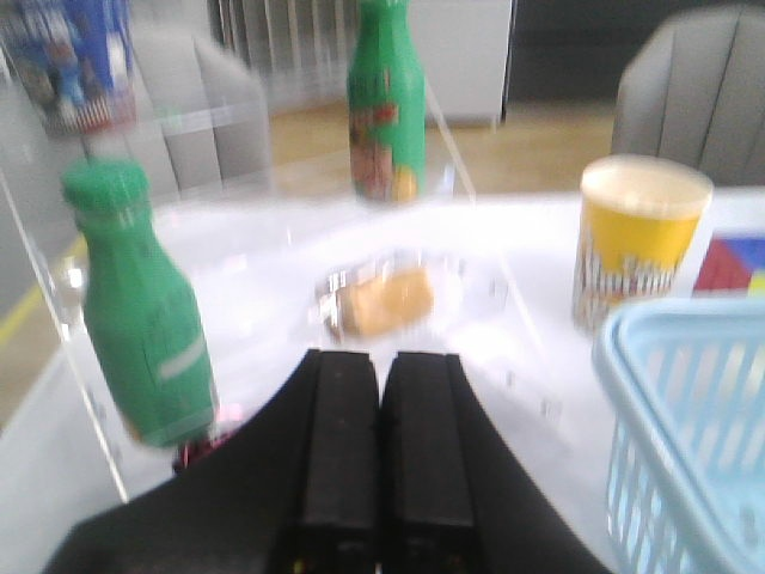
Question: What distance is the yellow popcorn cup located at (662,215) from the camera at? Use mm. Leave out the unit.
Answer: 538

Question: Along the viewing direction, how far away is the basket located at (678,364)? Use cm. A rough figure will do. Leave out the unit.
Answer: 41

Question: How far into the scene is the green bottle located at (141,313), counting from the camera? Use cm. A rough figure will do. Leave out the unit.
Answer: 35

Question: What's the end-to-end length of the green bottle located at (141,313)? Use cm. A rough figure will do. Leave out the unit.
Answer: 19

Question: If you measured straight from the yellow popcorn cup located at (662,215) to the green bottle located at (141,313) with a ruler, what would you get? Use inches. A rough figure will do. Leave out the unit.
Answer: 18

